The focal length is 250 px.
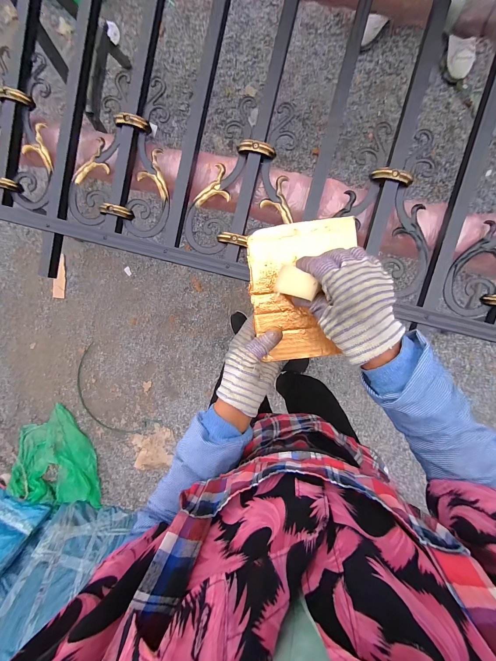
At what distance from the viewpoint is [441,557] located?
17.5 cm

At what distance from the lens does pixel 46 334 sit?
129.7 centimetres

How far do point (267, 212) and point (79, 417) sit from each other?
4.468ft

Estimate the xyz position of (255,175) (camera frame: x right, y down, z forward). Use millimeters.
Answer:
(15, -310, 509)

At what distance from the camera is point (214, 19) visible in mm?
483

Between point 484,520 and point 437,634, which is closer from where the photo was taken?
point 437,634

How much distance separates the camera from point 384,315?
0.238 meters

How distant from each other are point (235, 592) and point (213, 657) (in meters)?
0.021

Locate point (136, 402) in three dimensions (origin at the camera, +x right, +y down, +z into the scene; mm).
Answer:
(-555, 359, 1264)

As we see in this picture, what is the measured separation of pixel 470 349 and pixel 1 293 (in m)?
2.272

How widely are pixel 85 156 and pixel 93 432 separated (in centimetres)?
122.2

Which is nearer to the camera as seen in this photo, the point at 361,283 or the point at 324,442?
the point at 361,283

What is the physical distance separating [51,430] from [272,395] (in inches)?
45.75

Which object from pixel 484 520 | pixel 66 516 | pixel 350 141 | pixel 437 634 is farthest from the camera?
pixel 66 516

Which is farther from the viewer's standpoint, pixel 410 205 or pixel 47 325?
pixel 47 325

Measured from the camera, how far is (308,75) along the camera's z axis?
3.379 ft

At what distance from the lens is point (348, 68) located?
469 mm

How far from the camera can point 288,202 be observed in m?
0.526

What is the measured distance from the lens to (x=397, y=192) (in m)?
0.487

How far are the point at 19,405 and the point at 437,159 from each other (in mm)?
2295

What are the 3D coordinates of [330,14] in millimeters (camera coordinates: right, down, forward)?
(326, -1251, 1007)

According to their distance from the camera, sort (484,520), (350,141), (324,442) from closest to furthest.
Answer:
(484,520) → (324,442) → (350,141)

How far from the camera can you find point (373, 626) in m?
0.128
